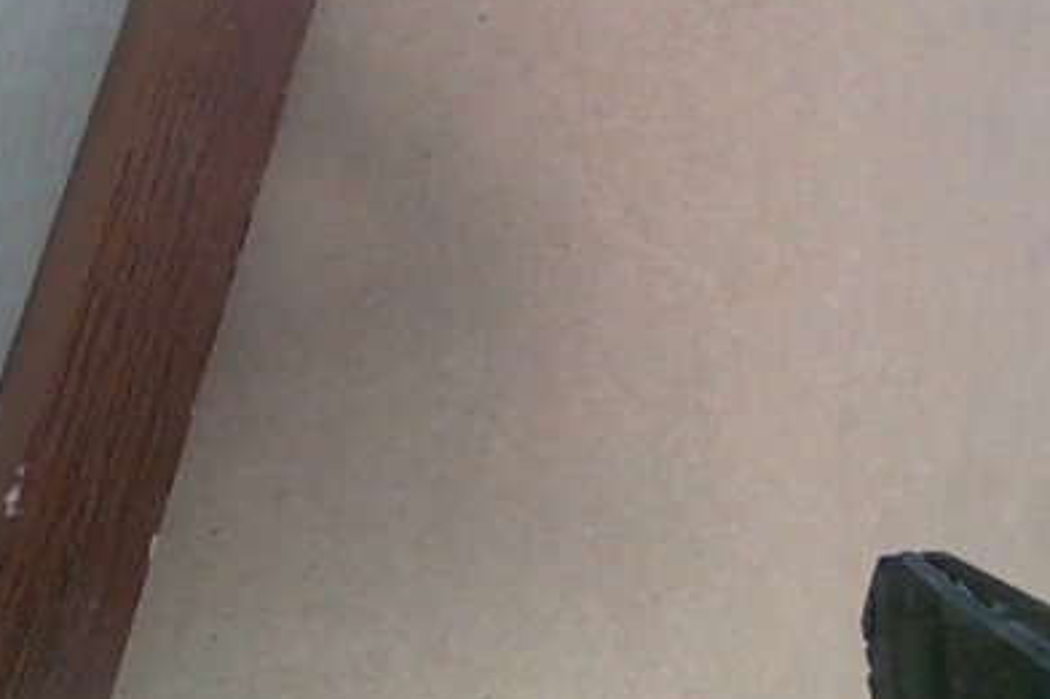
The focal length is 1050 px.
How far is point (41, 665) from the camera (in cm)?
9.7
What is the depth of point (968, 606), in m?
0.079
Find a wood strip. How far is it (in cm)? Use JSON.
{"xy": [36, 590], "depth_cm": 9.6}
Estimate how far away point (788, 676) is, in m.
0.174
